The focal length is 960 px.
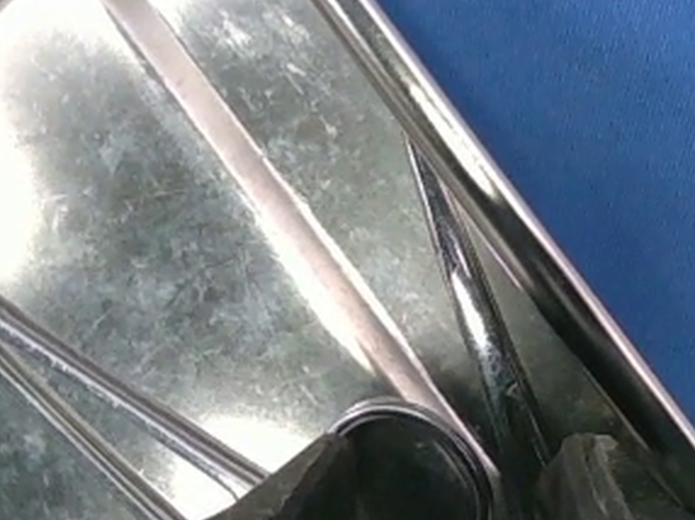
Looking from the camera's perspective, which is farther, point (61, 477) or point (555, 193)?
point (61, 477)

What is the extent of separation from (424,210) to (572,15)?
37mm

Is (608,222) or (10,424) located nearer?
(608,222)

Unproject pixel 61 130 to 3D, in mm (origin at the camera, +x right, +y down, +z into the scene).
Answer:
(-46, -21, 169)

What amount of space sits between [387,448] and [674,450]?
4.6 cm

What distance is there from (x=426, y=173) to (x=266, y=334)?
1.45 inches

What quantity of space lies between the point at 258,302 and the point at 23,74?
5.4 centimetres

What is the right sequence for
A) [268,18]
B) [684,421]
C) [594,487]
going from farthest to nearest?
[268,18] → [684,421] → [594,487]

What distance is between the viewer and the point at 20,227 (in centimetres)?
17.1

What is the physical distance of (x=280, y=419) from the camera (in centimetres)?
15.9

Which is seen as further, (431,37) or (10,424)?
(10,424)

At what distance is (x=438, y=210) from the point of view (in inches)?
5.87

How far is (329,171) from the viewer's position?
0.507 feet

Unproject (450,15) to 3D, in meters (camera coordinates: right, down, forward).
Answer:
(0.016, -0.037, 0.148)

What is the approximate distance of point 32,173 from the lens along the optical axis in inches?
6.70

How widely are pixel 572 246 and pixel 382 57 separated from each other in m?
0.041

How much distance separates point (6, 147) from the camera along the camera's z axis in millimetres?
171

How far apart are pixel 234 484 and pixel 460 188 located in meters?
0.062

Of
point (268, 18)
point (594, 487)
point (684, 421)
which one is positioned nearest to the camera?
point (594, 487)

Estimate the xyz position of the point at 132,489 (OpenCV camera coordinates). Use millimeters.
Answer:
(-36, 39, 167)

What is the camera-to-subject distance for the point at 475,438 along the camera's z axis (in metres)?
0.149

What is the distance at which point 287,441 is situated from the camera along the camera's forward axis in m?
0.158

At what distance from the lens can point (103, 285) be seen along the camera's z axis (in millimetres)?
167
